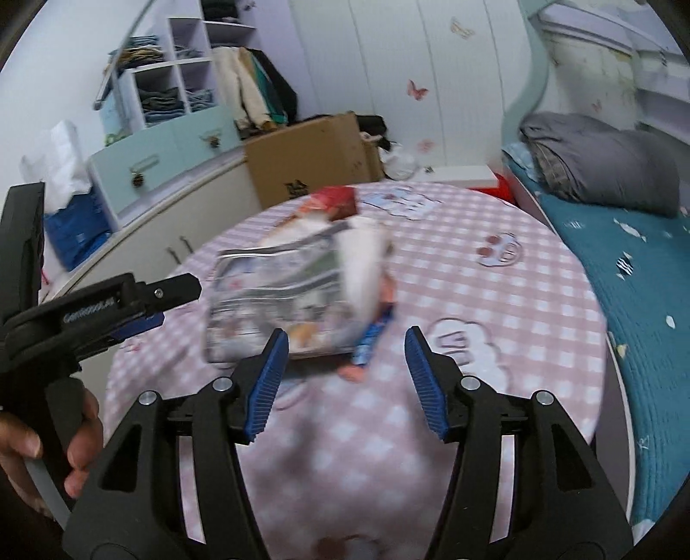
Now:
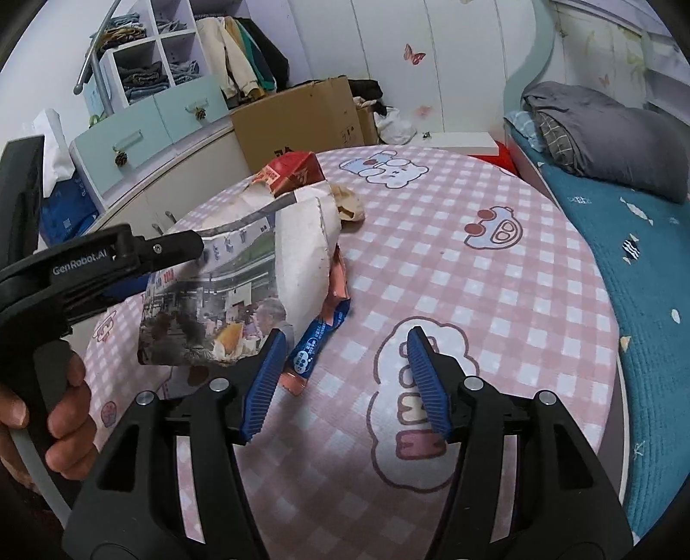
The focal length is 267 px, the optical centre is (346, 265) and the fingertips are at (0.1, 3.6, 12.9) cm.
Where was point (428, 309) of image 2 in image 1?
[455, 311]
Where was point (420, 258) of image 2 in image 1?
[443, 275]
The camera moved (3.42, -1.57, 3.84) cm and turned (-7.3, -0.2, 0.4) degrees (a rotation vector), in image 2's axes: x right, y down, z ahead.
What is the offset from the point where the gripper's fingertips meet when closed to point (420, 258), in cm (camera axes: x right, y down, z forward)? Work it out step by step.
Match in image 1: (443, 275)
Lens distortion: too large to triangulate
Estimated depth ≈ 18.9 cm
Right of the camera = (x - centre x) × depth / focal length = (420 - 346) × 18.9 / 267 = 5.2 cm
Down from the camera = (y - centre y) × depth / focal length = (258 - 265) × 18.9 / 267 = -0.5 cm
Offset = (right, down, depth) - fingertips = (5.2, -0.5, 18.9) - (0.1, 3.6, 12.9) = (5.1, -4.1, 6.0) cm
Would the fingertips close on that exact spot? no
